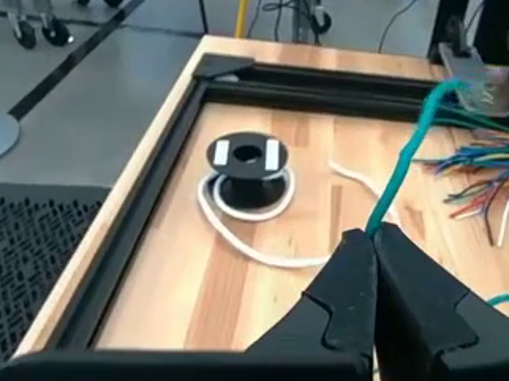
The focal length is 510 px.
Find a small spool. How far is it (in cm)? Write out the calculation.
Location: (247, 155)
Edge pixels: (215, 171), (282, 171)
Span in the image = 282 - 215 = 67 px
True span ~ 5.3 cm
Distance from the camera = focal length * true span / span in the image = 510 * 5.3 / 67 = 40.3 cm
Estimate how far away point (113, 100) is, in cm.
198.0
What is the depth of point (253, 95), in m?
0.554
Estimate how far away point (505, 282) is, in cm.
38.5
